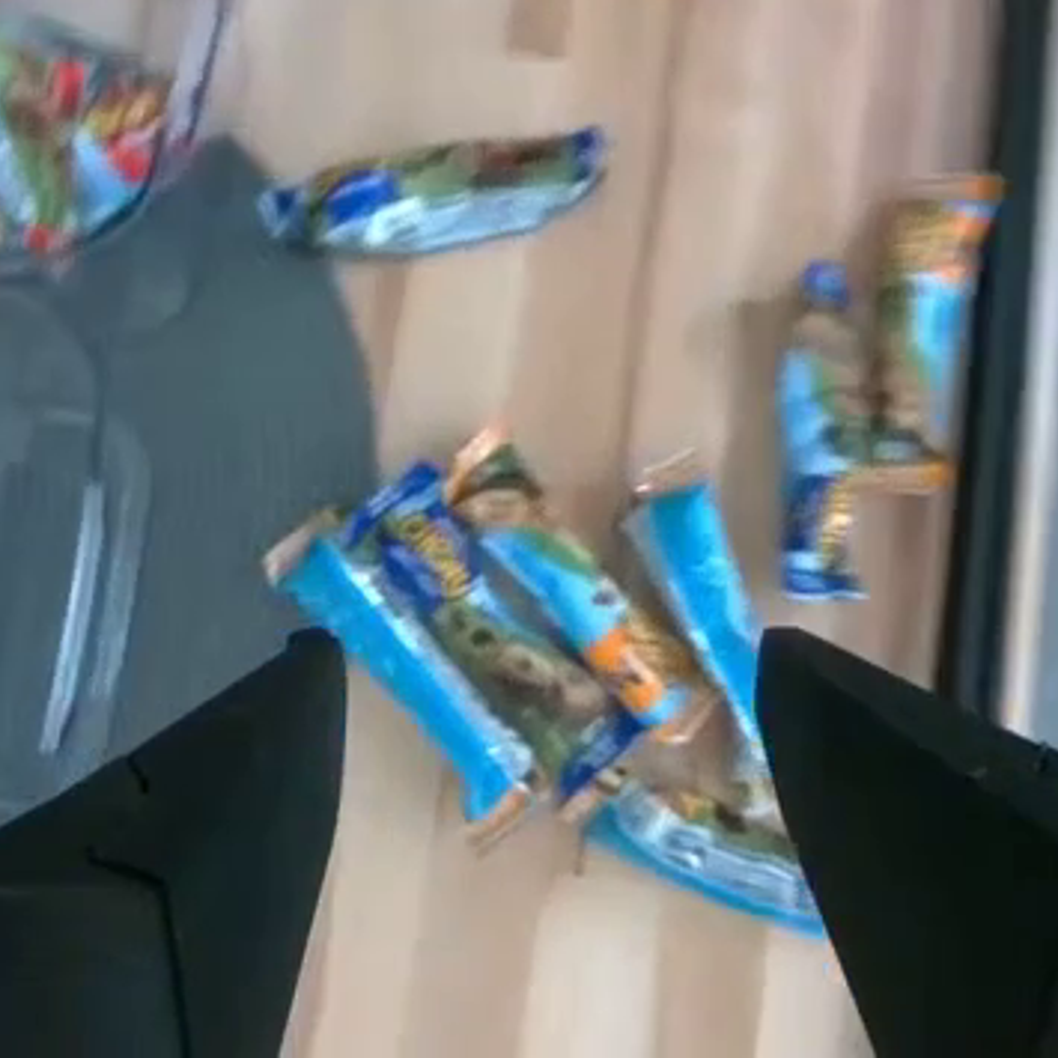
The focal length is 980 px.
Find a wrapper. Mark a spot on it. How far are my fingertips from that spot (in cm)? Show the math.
Where the fingertips would meet: at (577, 678), depth ~ 10.9 cm
Wrapper: at (433, 198), depth ~ 36.3 cm
Ahead = object depth - fingertip depth = 36.3 - 10.9 = 25.4 cm
Right of the fingertips ~ -2.9 cm
Down from the fingertips ~ -13.6 cm
Straight-line distance = sqrt(ahead**2 + right**2 + down**2) = sqrt(25.4**2 + (-2.9)**2 + (-13.6)**2) = 29.0 cm
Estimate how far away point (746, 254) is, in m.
0.40
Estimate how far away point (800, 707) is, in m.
0.10
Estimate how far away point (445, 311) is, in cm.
37.8
